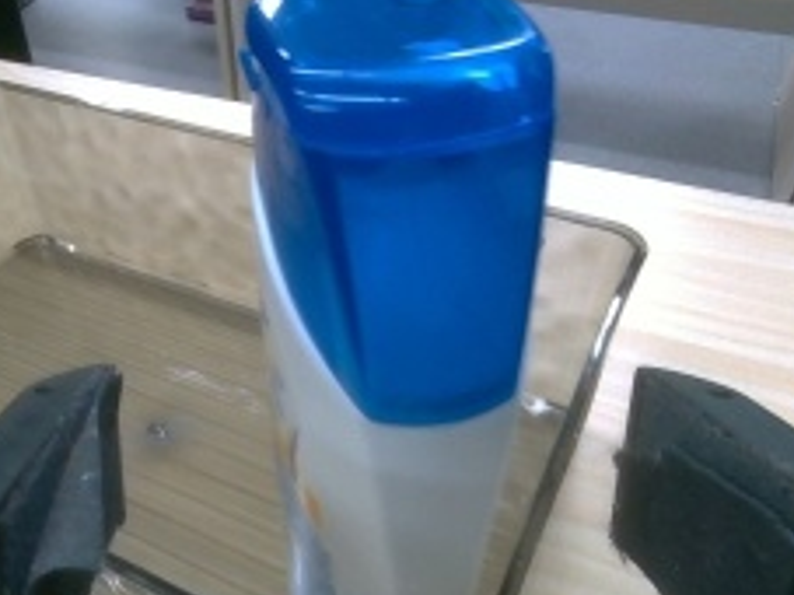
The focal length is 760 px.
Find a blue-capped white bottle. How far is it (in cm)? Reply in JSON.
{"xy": [400, 316], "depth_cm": 8.5}
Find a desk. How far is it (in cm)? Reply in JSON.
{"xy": [785, 309], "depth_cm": 30.4}
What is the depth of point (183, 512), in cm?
24.6
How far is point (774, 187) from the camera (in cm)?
147.9
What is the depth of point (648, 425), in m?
0.093
